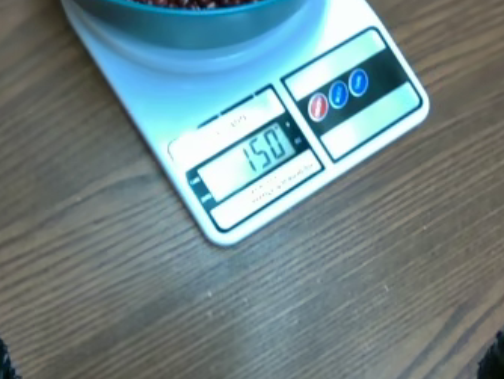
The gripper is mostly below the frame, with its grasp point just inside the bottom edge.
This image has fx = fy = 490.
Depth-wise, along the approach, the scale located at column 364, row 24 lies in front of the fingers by 0.228 metres.
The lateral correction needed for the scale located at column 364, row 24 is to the right.
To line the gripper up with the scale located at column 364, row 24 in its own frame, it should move 0.064 metres right and 0.035 metres up.
